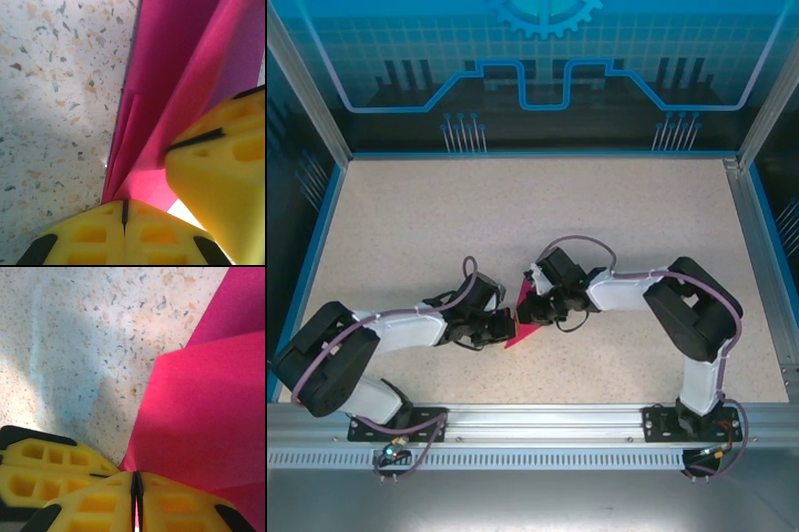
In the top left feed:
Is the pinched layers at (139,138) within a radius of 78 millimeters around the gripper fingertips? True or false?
true

